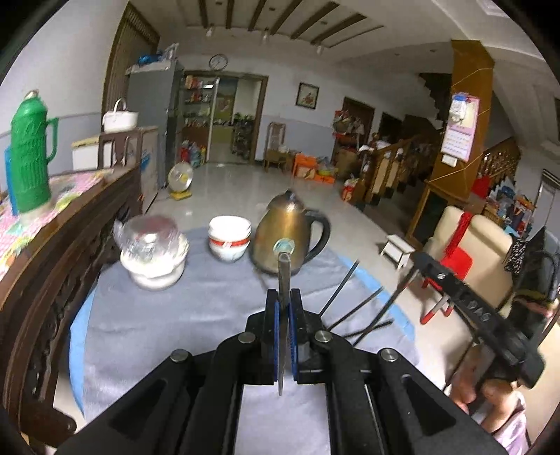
### How far away does point (389,172) sit from the point where this was shot in metres? Answer in a sentence.
Its depth is about 2.99 m.

### How far away does point (201,114) sit from the point where this was shot in metres? Answer in a sentence.
Its depth is about 3.77 m.

### How far away does point (232,251) sit from the point where this was shot in metres? Answer in a sentence.
Its depth is about 0.58 m.

### How far away does point (355,90) sit from the point where this was shot in metres? Answer in a sentence.
Its depth is about 4.01 m.

### How far away does point (190,116) sit from the point where this was shot in metres? Answer in a sentence.
Its depth is about 3.69 m.

### How far away does point (321,228) sit from the point where this was shot in metres? Answer in a sentence.
Its depth is about 2.39 m.

### How distant is point (201,114) from point (356,186) in metres? Answer in a sentence.
They're about 3.45 m apart.

### what is distance of point (356,186) to the camera
[metres] Answer in a sentence.
It's 3.27 m away.

